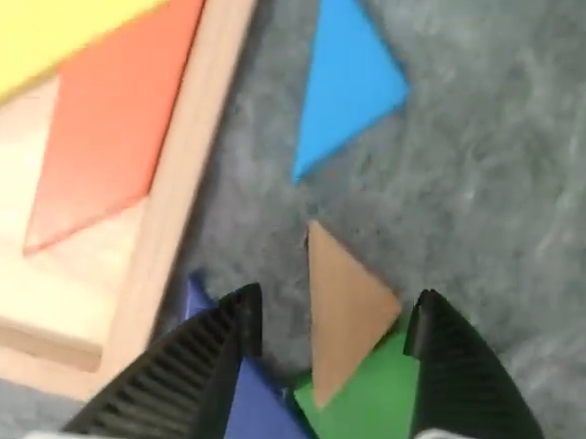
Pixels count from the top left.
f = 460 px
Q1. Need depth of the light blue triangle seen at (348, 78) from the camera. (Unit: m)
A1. 0.109 metres

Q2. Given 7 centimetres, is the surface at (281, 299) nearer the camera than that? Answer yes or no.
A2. No

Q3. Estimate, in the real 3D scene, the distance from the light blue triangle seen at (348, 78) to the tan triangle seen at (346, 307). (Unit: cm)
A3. 6.0 centimetres

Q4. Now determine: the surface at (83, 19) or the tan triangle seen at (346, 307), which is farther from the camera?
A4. The tan triangle seen at (346, 307)

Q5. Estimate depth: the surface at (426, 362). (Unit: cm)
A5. 9.7 centimetres

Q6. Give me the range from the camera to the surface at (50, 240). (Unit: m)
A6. 0.113 metres

